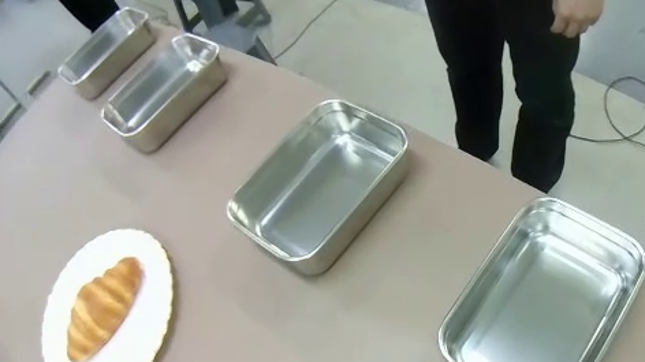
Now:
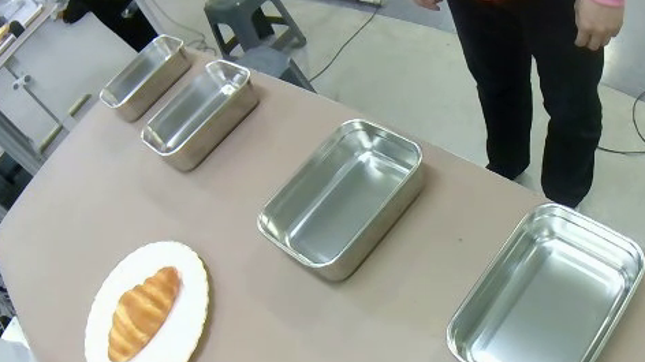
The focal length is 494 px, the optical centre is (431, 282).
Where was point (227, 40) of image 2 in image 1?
[190, 16]
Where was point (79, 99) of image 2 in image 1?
[38, 75]
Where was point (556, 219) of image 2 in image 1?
[553, 213]
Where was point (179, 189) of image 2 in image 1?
[141, 172]
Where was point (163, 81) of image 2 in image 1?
[125, 56]
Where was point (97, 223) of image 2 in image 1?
[54, 208]
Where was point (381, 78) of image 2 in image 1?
[348, 58]
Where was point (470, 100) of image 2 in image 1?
[439, 82]
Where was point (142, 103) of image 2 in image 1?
[103, 79]
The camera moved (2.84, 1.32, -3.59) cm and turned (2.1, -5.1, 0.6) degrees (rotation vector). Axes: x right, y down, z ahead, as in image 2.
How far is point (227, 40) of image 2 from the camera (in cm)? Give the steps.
Match in image 1: (190, 16)
Lens distortion: too large to triangulate
Estimated depth ≈ 225.4 cm
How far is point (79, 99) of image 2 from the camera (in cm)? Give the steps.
Match in image 1: (38, 75)
Lens distortion: too large to triangulate
Estimated depth ≈ 222.0 cm
